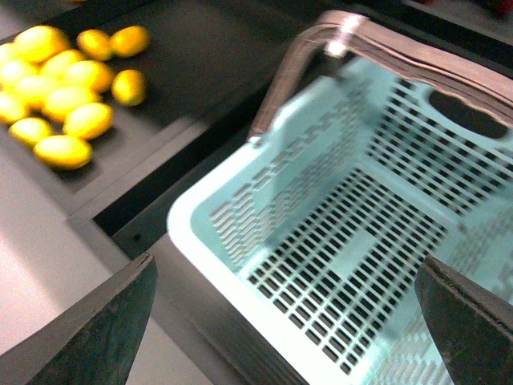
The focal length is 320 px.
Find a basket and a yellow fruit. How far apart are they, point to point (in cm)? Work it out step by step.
Basket: at (314, 226), depth: about 45.8 cm
Yellow fruit: at (61, 151), depth: about 48.4 cm
Offset in the image plane: about 39.7 cm
Depth offset = 48.4 - 45.8 = 2.6 cm
Straight-line distance = sqrt(offset in the image plane^2 + depth offset^2) = sqrt(39.7^2 + 2.6^2) = 39.8 cm
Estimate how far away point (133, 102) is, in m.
0.589
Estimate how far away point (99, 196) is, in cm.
37.6
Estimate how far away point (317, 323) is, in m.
0.392
